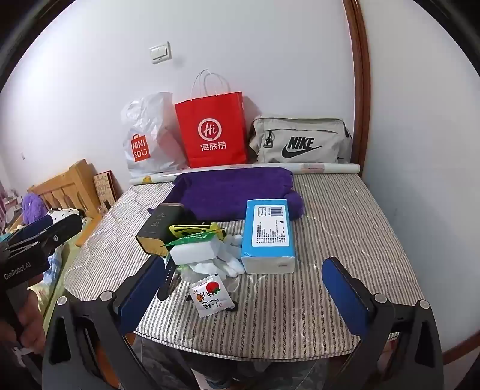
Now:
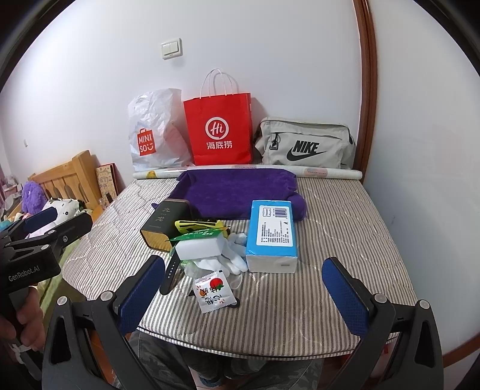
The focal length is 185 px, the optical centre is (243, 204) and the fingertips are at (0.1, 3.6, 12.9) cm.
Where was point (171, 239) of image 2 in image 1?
[166, 244]
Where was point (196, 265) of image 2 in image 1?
[192, 270]
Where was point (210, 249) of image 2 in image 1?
[205, 253]
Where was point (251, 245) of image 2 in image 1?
[246, 246]
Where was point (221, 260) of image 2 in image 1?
[217, 263]
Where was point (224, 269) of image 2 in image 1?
[221, 272]
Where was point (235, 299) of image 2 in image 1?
[232, 302]
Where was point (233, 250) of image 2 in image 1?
[229, 252]
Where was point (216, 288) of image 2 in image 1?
[213, 292]
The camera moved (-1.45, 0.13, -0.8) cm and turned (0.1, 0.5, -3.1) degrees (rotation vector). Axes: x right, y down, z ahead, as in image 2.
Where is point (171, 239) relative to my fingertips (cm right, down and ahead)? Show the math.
Same point in image 1: (166, 244)
Lens distortion: small
With the camera's turn undone = (166, 244) rotated by (-0.1, -0.5, 3.1) degrees = (162, 240)
Parallax in x = 162 - 171 = -9 px, too small to triangulate
Estimated depth ≈ 34.3 cm
Right of the camera ≈ -14.4 cm
Down from the camera ≈ 7.1 cm
From the fingertips = (right, down, depth) - fingertips = (-14.4, 7.1, 34.3) - (0.1, 3.6, 12.9) = (-14.5, 3.5, 21.4) cm
Would closing now pinch that exact spot? no
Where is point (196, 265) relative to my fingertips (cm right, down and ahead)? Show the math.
Same point in image 1: (192, 270)
Lens distortion: small
With the camera's turn undone = (192, 270) rotated by (-0.1, -0.5, 3.1) degrees = (187, 268)
Parallax in x = 187 - 196 = -9 px, too small to triangulate
Estimated depth ≈ 31.0 cm
Right of the camera ≈ -8.4 cm
Down from the camera ≈ 11.1 cm
From the fingertips = (right, down, depth) - fingertips = (-8.4, 11.1, 31.0) - (0.1, 3.6, 12.9) = (-8.5, 7.5, 18.1) cm
Would closing now pinch that exact spot? no
